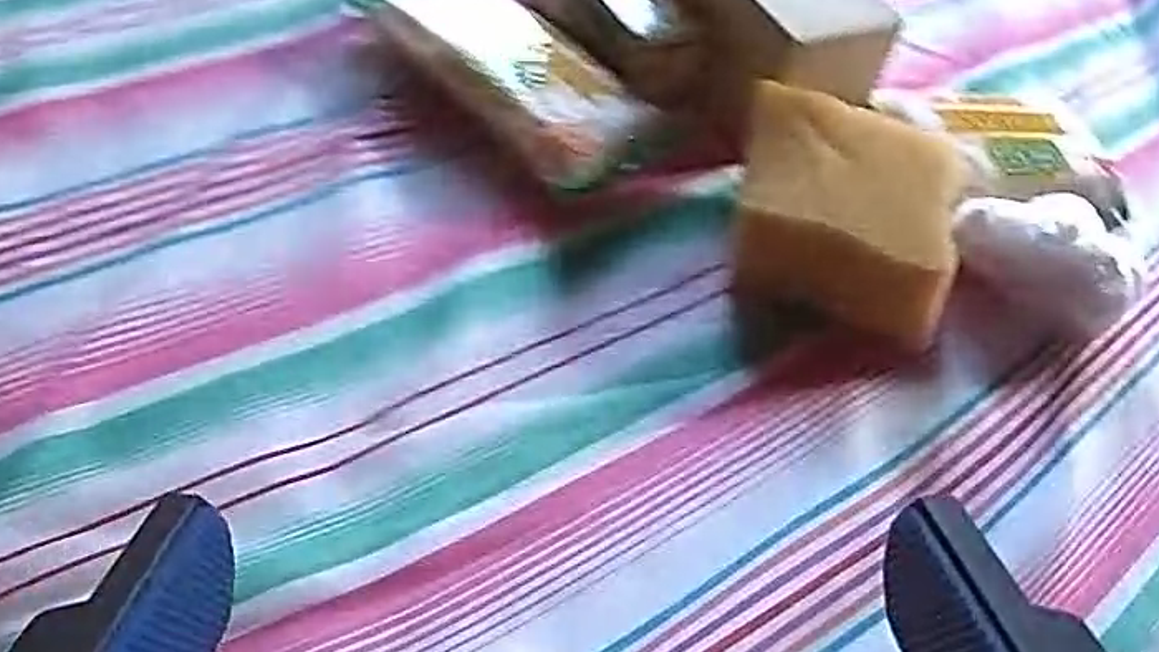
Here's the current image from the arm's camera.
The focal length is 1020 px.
Without touching the camera, which way should the sponge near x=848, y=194 be moved sideways so that it's centred horizontally in the frame?

Left

Does the sponge span less than 20 centimetres in width? Reply YES or NO.

YES

